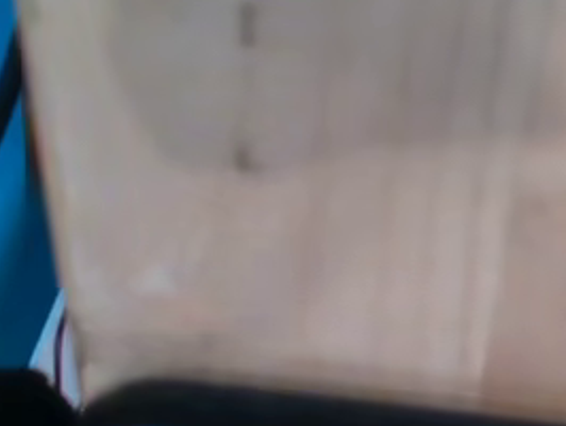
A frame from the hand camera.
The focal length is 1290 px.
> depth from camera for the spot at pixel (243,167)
117 millimeters
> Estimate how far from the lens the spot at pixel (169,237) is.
124 millimeters
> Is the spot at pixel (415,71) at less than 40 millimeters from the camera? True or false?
false
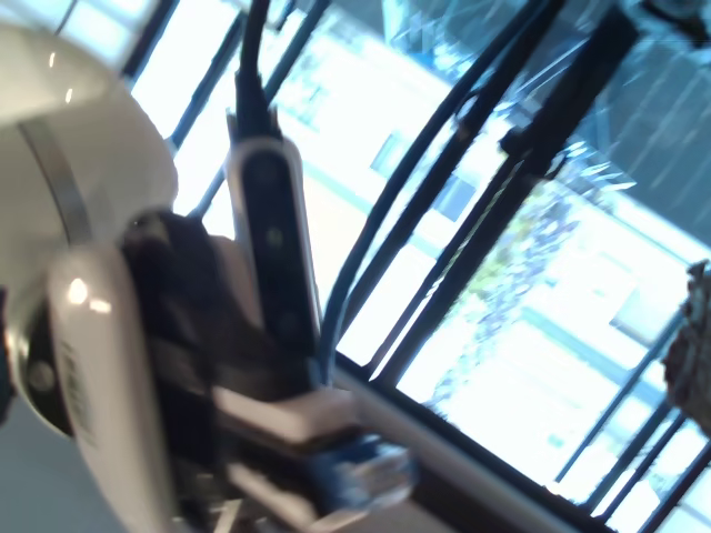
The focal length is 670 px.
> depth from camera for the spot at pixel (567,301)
2890 millimeters
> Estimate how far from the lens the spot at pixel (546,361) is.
2762 millimeters
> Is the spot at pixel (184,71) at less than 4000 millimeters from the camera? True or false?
true
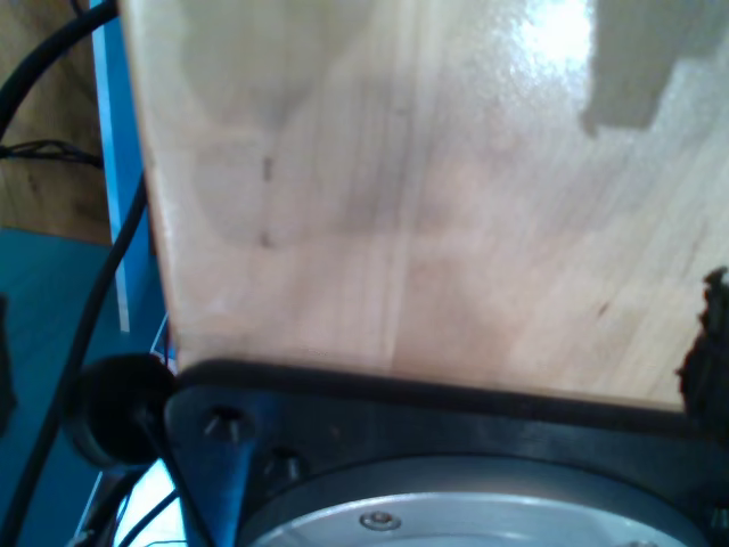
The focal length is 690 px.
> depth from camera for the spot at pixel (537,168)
103 millimeters
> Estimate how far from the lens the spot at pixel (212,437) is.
141 millimeters
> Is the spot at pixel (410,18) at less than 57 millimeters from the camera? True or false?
false
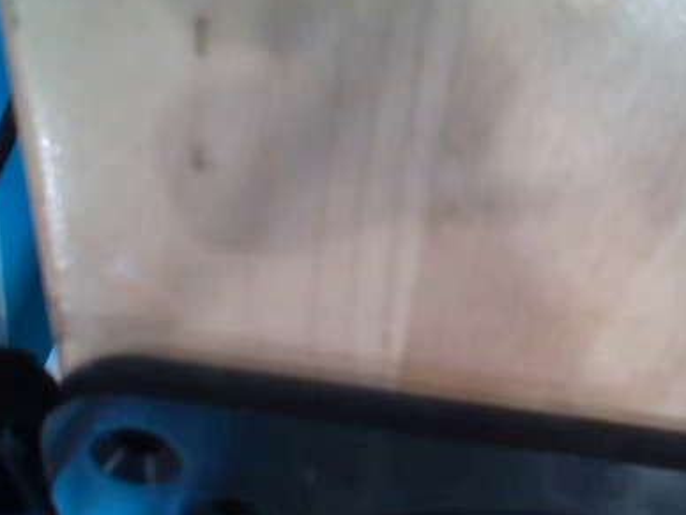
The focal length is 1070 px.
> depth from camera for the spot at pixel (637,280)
117 millimeters
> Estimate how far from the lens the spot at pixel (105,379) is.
130 millimeters
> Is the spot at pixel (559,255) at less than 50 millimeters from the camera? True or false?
false
